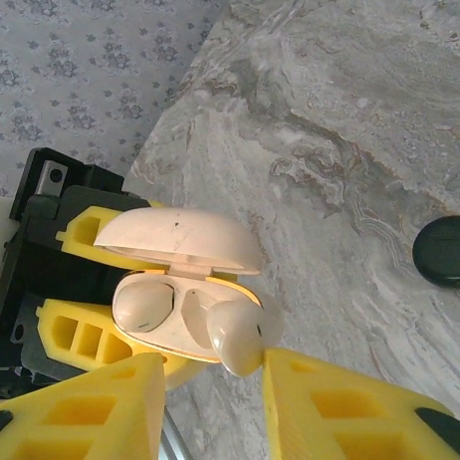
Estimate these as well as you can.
How far across, left or right, is the earbud at pixel (241, 328) from the jaws? It's 0.7 cm right.
how far ahead along the gripper direction is the black round disc at pixel (456, 248) About 14.5 cm.
Lateral offset direction of the black round disc at pixel (456, 248) relative to the TCP: left or right? Right, that's it.
Work out how much the end effector should move sideways and vertically to point at the lid at pixel (183, 236). Shift 0.7 cm left and 2.7 cm up.
how far do I still have to push forward to be even with the lid at pixel (183, 236) The lid at pixel (183, 236): 1.6 cm.
In the wrist camera's image, what's the vertical gap between the earbud at pixel (241, 328) and the gripper's pointing direction? Jog 1.1 cm up.
